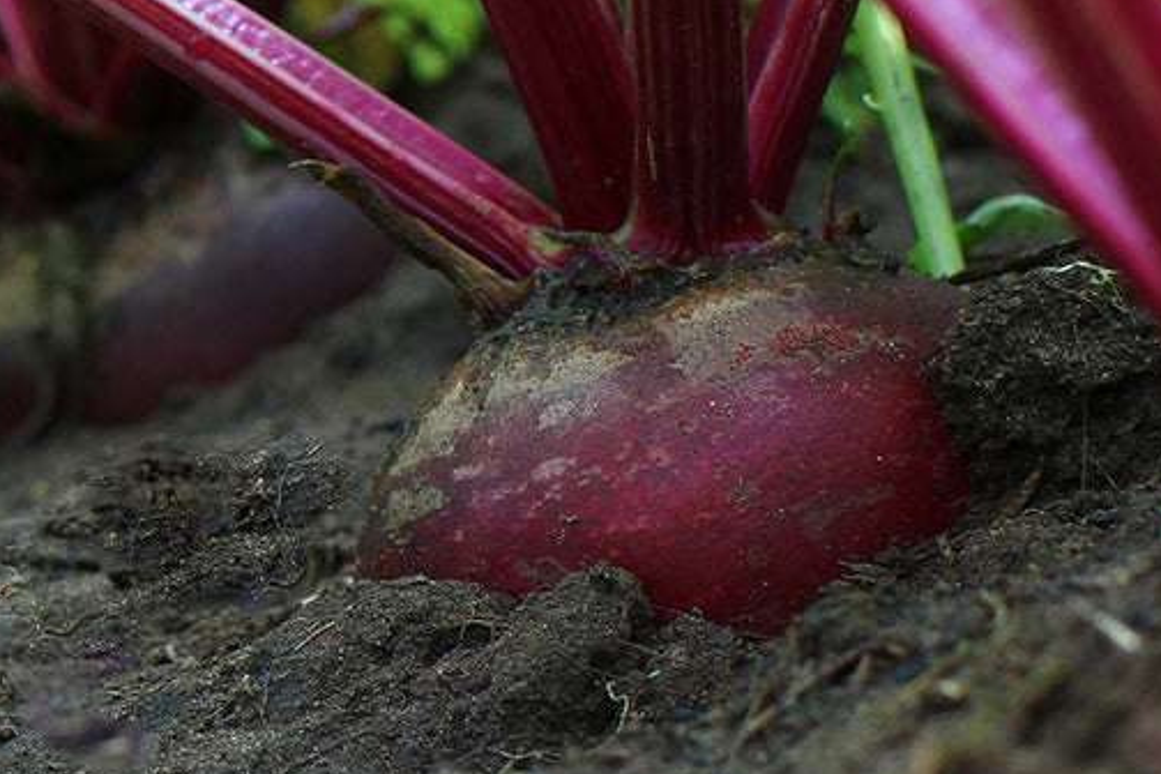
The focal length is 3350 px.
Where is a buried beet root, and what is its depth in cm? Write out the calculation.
Location: (683, 438)
Endpoints: (374, 498), (931, 392)
Size in pixels = sqrt((931 - 374)^2 + (498 - 392)^2) = 567 px
Physical size: about 6.5 cm
Distance from the camera = focal length * physical size / size in pixels = 3350 * 6.5 / 567 = 38.4 cm
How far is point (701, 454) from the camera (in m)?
0.378
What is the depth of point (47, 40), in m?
0.552
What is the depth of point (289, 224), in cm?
53.1
